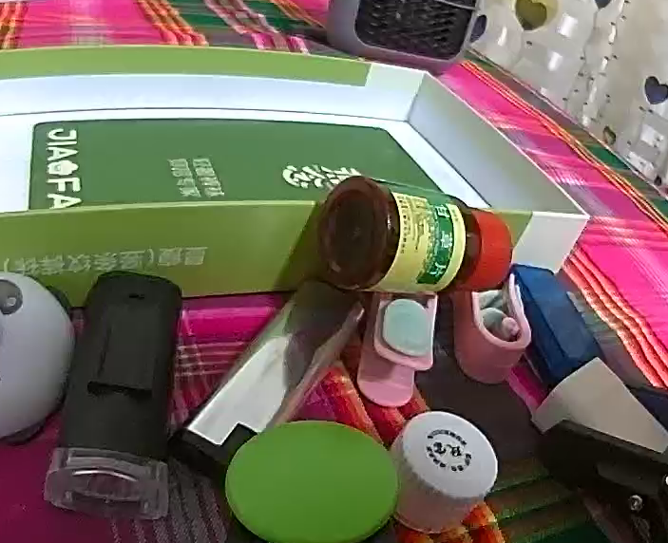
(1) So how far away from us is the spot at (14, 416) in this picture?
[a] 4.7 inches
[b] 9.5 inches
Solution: [a]
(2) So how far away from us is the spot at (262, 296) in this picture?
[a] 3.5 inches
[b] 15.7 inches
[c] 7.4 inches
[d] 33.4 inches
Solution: [c]
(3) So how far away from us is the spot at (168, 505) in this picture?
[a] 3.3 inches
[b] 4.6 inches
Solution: [b]
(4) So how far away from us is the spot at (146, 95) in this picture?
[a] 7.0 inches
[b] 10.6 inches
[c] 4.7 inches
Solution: [b]
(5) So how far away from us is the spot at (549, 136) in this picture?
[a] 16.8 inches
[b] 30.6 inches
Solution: [a]
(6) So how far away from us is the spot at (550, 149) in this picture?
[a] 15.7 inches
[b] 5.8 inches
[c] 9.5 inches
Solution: [a]
